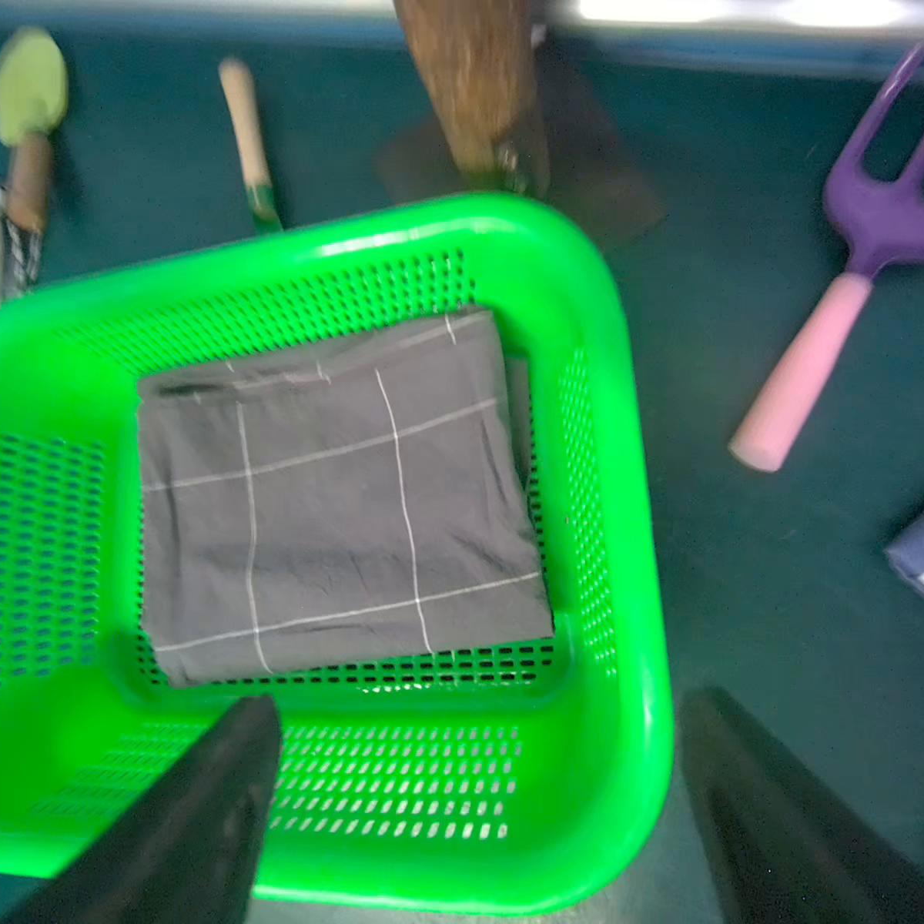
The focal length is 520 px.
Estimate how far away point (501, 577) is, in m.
0.267
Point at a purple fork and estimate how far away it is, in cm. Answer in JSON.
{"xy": [891, 217], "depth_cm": 26.1}
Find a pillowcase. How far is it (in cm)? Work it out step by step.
Location: (340, 494)
Opposite edges: (297, 347), (354, 662)
Size in pixels = √((354 - 297)² + (662 - 347)²) = 320 px
True size ≈ 17.3 cm
Depth = focal length · true size / size in pixels = 520 · 17.3 / 320 = 28.1 cm
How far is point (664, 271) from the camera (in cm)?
29.4
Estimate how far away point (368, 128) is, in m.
0.354
